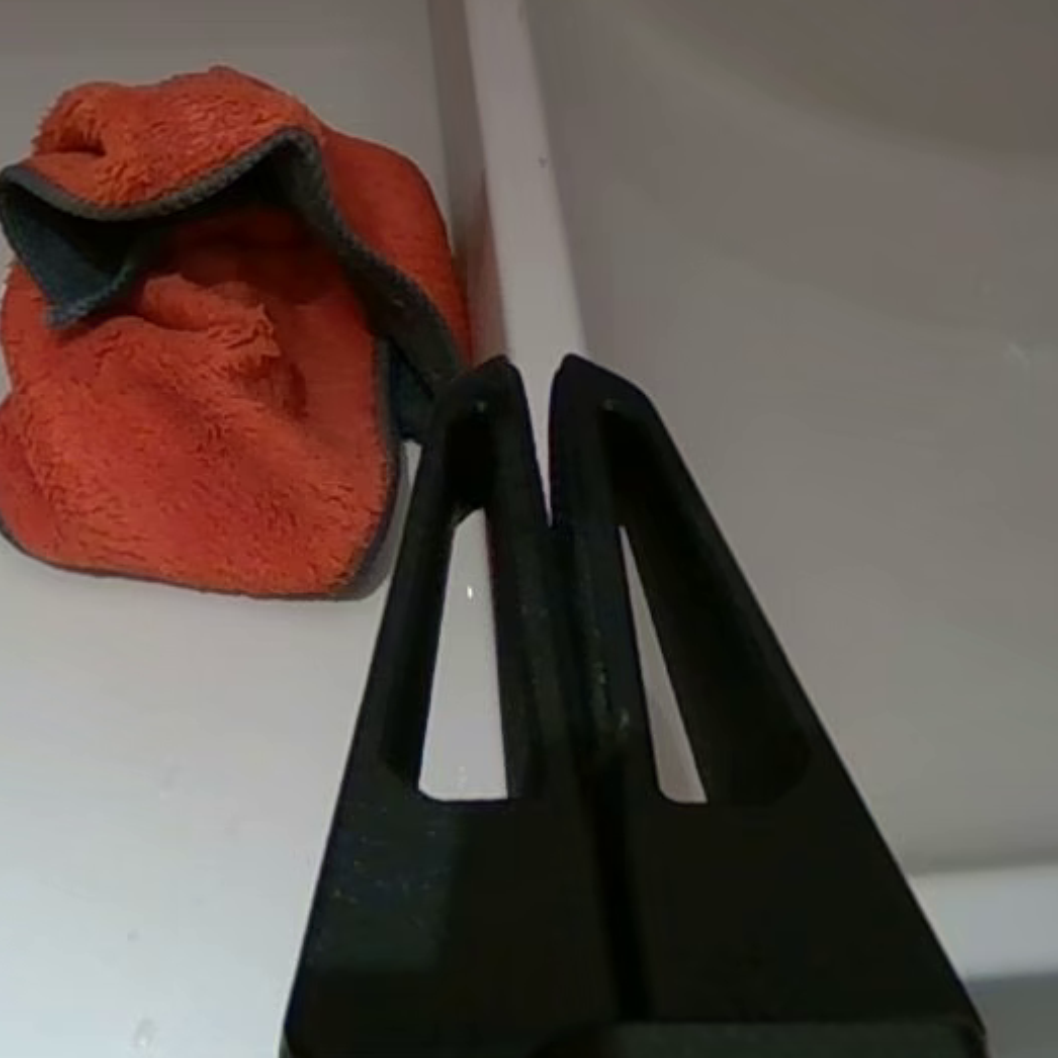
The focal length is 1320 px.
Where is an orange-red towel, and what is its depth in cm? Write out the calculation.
Position in the image: (233, 338)
Edge pixels: (212, 590), (243, 75)
Size in the image = √((243 − 212)² + (590 − 75)²) = 516 px
Actual size ≈ 11.1 cm
Distance = focal length × actual size / size in the image = 1320 × 11.1 / 516 = 28.4 cm
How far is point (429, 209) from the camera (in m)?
0.32
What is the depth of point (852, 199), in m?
0.43
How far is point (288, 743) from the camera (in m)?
0.27
